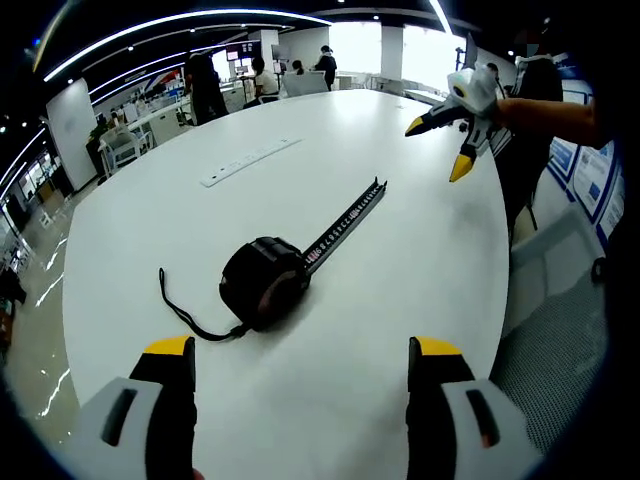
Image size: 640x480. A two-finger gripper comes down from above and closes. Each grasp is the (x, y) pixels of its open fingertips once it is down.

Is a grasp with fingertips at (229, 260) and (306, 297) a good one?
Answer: Yes

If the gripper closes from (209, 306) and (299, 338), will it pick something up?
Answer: No

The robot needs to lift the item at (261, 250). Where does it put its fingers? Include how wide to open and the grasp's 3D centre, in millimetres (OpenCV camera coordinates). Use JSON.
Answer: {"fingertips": [[211, 273], [284, 320]], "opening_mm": 90, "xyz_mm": [-59, 47, 179]}

